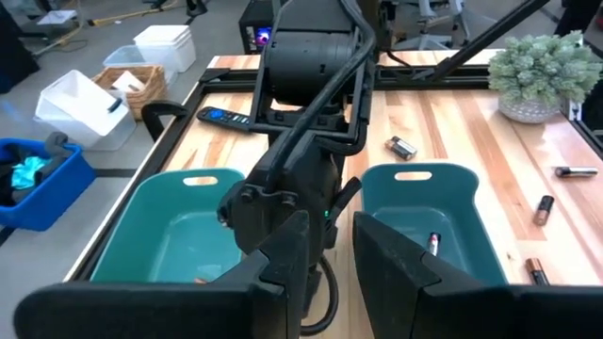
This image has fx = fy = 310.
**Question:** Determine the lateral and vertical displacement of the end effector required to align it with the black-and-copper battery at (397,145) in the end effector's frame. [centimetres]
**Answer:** 14.6 to the right and 7.9 down

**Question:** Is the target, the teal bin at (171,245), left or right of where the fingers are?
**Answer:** left

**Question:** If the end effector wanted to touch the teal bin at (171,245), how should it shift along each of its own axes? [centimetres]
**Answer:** 19.7 to the left, 18.4 down and 26.5 forward

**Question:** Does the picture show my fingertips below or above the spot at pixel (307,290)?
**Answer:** above

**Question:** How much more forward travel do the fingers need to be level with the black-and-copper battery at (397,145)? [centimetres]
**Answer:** 40.8

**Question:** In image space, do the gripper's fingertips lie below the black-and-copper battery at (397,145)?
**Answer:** yes

